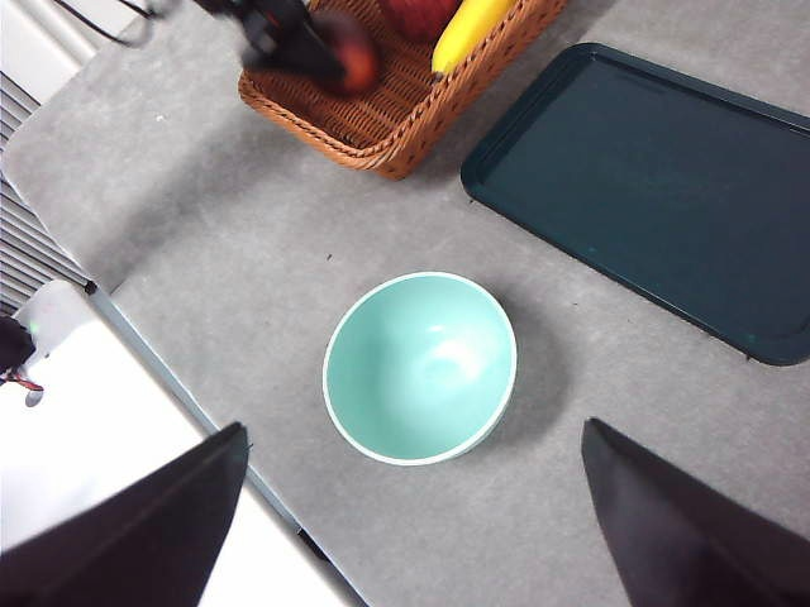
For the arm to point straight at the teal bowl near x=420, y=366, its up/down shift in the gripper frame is 11 centimeters down.
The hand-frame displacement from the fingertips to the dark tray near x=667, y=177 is 17 centimeters right, 1 centimeter up and 30 centimeters forward.
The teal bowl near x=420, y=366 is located 27 centimeters from the end effector's fingertips.
